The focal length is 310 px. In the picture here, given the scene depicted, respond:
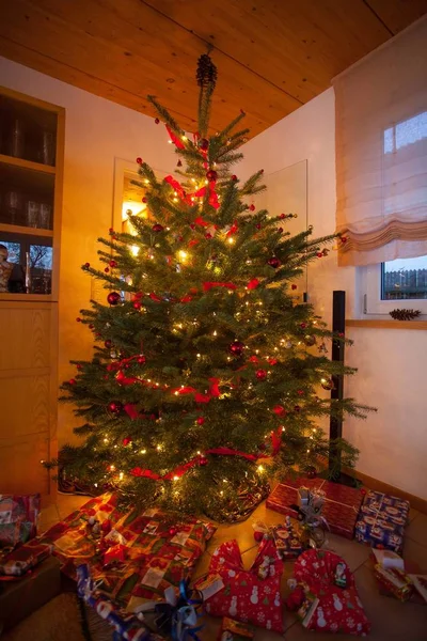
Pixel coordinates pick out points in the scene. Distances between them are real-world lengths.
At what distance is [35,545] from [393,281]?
77.3 inches

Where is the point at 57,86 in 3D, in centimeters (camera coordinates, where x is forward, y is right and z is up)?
(190, -96, 143)

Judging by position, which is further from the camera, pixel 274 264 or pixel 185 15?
pixel 185 15

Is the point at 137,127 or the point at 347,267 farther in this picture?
the point at 137,127

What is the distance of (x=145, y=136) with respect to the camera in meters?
2.22

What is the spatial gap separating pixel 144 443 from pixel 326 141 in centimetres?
201

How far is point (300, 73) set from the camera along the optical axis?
1809 mm

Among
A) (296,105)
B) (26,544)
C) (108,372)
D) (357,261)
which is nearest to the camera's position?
(26,544)

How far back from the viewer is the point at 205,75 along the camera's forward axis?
1.67m

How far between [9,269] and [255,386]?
4.24ft

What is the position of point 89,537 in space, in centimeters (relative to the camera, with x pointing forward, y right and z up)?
(123, -49, -86)

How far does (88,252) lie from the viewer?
201cm

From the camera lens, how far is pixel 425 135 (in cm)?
145

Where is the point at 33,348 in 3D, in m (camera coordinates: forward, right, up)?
(1.49, -0.86, -0.14)

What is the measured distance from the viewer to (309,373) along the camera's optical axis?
1279mm

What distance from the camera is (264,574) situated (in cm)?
102

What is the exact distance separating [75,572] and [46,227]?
1.48 meters

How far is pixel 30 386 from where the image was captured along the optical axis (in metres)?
1.48

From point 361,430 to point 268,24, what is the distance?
2.14 m

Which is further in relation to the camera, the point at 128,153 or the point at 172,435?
the point at 128,153

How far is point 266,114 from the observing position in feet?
7.17

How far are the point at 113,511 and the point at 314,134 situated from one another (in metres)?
2.41

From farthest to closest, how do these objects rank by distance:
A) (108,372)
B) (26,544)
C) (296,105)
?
(296,105) > (108,372) > (26,544)
